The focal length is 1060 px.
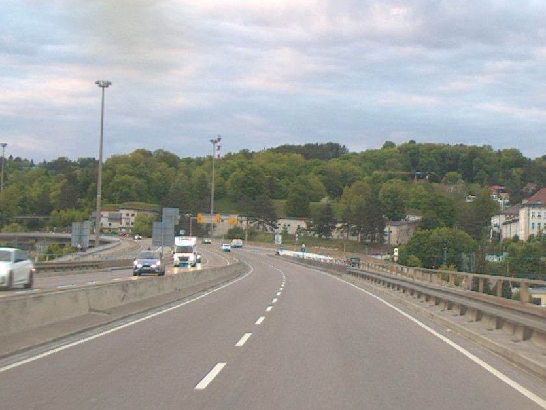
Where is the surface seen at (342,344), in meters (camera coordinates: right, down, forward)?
(1.23, 2.33, 18.45)

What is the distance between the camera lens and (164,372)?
13.8 meters

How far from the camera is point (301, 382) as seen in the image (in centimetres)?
1273

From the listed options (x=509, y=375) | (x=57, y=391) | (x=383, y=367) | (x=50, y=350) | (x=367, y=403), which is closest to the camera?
(x=367, y=403)

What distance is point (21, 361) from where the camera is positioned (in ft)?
50.1

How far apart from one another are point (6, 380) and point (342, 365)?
4689 mm

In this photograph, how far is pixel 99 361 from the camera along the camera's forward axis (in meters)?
15.4

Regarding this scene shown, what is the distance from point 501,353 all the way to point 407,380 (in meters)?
4.06

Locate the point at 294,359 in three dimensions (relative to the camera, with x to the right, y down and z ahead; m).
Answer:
(0.32, 2.20, 15.65)

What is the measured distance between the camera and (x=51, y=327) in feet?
67.5

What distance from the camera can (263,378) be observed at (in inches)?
517

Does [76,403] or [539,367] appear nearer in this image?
[76,403]

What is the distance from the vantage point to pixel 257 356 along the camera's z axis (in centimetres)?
1604

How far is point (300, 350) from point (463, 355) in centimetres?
272

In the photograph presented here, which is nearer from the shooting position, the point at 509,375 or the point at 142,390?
the point at 142,390

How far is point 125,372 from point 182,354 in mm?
2516

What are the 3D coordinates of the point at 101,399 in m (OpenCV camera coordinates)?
(-1.83, 1.97, 11.35)

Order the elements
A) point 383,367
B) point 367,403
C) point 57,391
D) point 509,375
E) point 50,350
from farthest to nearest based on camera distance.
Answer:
1. point 50,350
2. point 383,367
3. point 509,375
4. point 57,391
5. point 367,403

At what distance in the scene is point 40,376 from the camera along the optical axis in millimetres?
13495

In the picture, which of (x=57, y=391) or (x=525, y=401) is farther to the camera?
(x=57, y=391)

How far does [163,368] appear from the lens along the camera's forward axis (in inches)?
570

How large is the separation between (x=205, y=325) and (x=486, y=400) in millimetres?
12645

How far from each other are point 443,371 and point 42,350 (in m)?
6.69
